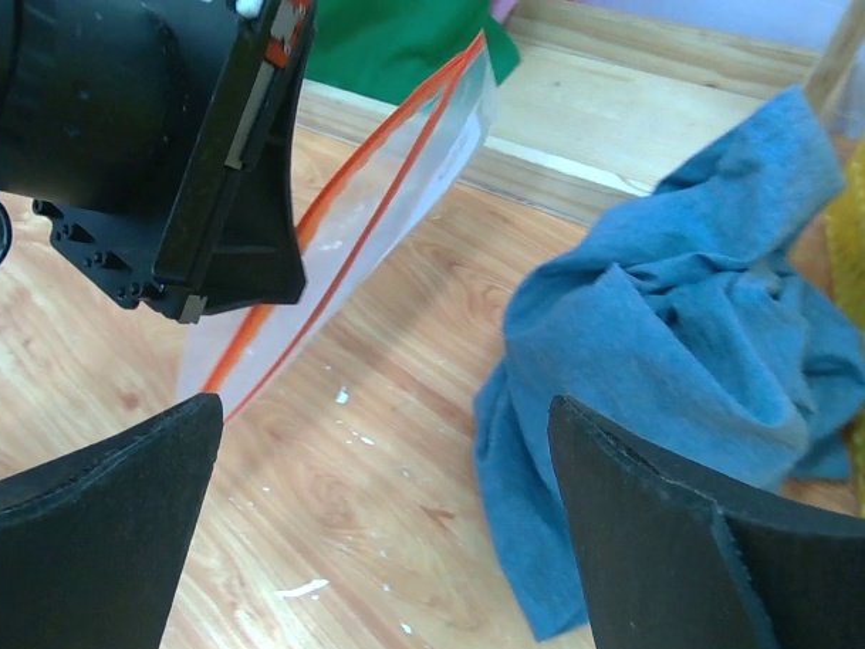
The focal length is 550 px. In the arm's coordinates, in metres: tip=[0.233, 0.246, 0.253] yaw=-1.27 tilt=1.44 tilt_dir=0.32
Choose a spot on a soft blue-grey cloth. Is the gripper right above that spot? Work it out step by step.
Soft blue-grey cloth: at (769, 379)
Spot straight below the gripper: (438, 572)
Offset right in the image ~ 0.160 m
Offset up in the image ~ 0.055 m
Image right, in the arm's axes = (cos(yaw), sin(yaw)) = (cos(-1.27), sin(-1.27)) = (0.296, -0.955)
Image up, in the arm's axes = (-sin(yaw), cos(yaw)) = (0.955, 0.296)
Move = offset right * image right + offset up * image up = 0.160 * (0.296, -0.955) + 0.055 * (0.955, 0.296) = (0.100, -0.137) m
Target = tip + move = (0.233, 0.246) + (0.100, -0.137) = (0.333, 0.109) m
Length of the move = sqrt(0.100**2 + (-0.137)**2) = 0.170 m
Lined up (within 0.02 m)? 0.170 >= 0.02, so no
